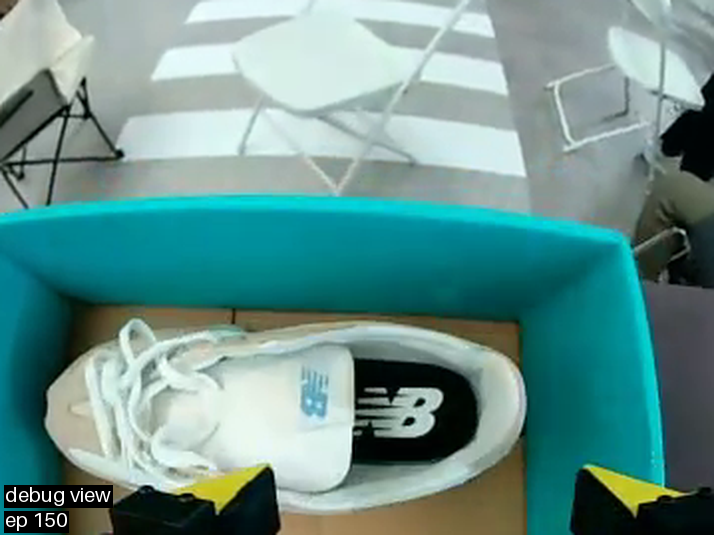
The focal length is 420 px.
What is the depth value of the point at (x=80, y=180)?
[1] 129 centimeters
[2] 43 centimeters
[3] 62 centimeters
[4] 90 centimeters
[1] 129 centimeters
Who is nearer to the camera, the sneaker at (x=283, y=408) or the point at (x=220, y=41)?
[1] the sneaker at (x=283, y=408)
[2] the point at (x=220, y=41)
[1] the sneaker at (x=283, y=408)
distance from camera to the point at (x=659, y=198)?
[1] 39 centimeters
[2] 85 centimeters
[2] 85 centimeters
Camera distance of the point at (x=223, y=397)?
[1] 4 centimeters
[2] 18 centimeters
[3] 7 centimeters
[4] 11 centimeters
[2] 18 centimeters
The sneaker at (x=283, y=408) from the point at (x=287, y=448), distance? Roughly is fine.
2 centimeters
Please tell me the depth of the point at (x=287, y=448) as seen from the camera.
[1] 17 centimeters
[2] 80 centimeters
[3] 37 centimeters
[1] 17 centimeters
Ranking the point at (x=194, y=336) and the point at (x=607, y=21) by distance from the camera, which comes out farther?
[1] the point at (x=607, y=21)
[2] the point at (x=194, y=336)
[1] the point at (x=607, y=21)
